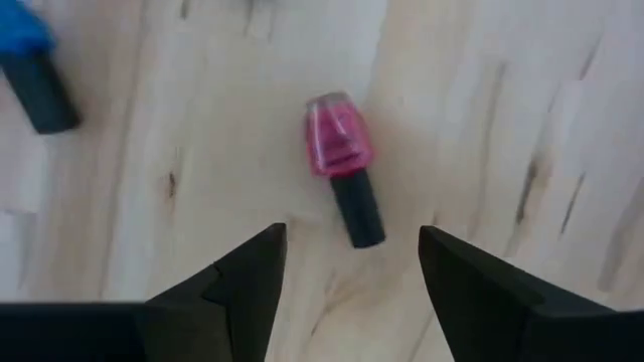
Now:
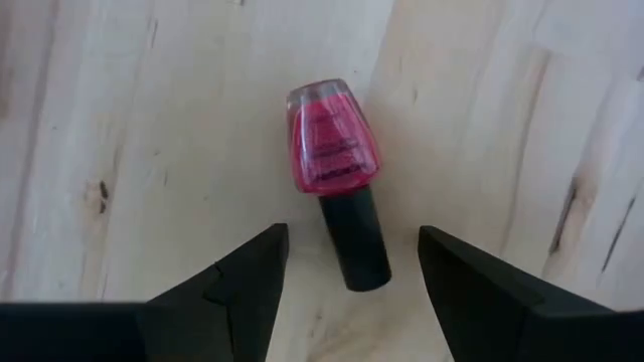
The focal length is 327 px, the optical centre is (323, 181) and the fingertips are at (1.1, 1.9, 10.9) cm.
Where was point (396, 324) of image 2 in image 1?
[394, 277]
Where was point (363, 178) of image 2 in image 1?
[361, 163]
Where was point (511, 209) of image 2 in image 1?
[482, 186]
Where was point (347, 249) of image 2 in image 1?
[351, 217]
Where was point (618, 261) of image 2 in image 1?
[574, 226]
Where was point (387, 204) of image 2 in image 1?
[382, 182]
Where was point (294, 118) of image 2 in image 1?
[309, 120]
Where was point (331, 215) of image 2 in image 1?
[338, 191]
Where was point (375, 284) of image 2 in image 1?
[374, 241]
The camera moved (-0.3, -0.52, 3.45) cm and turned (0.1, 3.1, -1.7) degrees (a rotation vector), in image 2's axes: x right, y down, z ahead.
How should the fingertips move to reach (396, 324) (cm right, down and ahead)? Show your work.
Same point in image 1: (394, 277)
Lens distortion: small
Without the rotation = (394, 277) rotated by (-0.1, -3.1, 1.7) degrees = (373, 278)
Disparity in y = 278 - 324 = -46 px
Pixels from centre = 278 - 181 = 97 px
Depth = (focal length * move down - pixels from centre * move ahead) / disparity = (327 * (-0.52) - 97 * 3.45) / (-46) = (-170.04 - 334.65) / (-46) = -504.69 / (-46) = 11.0 cm
Right of the camera = (x - centre x) * depth / focal length = (396 - 323) * 11.0 / 327 = 2.5 cm
Down from the camera = (y - centre y) * depth / focal length = (324 - 181) * 11.0 / 327 = 4.8 cm
From the fingertips = (right, down, depth) - fingertips = (2.5, 4.8, 11.0) - (1.1, 1.9, 10.9) = (1.4, 2.9, 0.1) cm
Between the fingers? no
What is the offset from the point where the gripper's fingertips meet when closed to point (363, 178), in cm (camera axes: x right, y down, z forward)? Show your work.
Same point in image 1: (361, 163)
Lens distortion: small
Without the rotation = (361, 163) rotated by (-0.1, -3.1, 1.7) degrees = (344, 165)
Disparity in x = 344 - 363 = -19 px
Pixels from centre = 344 - 323 = 21 px
Depth = (focal length * move right - pixels from centre * move ahead) / disparity = (327 * (-0.3) - 21 * 3.45) / (-19) = (-98.1 - 72.45) / (-19) = -170.55 / (-19) = 9.0 cm
Right of the camera = (x - centre x) * depth / focal length = (363 - 323) * 9.0 / 327 = 1.1 cm
Down from the camera = (y - centre y) * depth / focal length = (178 - 181) * 9.0 / 327 = -0.1 cm
From the fingertips = (right, down, depth) - fingertips = (1.1, -0.1, 9.0) - (1.1, 1.9, 10.9) = (0.0, -2.0, -1.9) cm
Between the fingers? no
